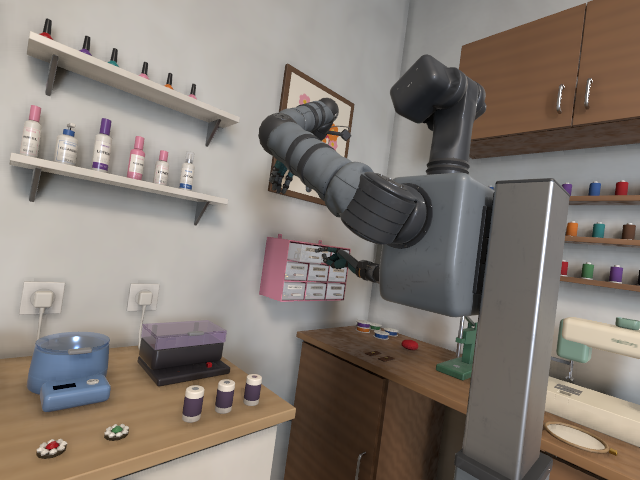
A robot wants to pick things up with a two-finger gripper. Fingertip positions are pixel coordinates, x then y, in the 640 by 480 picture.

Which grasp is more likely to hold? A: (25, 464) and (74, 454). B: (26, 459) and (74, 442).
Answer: B

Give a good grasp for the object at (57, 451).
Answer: [[27, 455], [74, 446]]

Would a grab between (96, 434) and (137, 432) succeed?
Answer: Yes

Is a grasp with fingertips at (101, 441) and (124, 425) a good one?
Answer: Yes

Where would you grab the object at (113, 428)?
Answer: [[109, 447], [123, 421]]

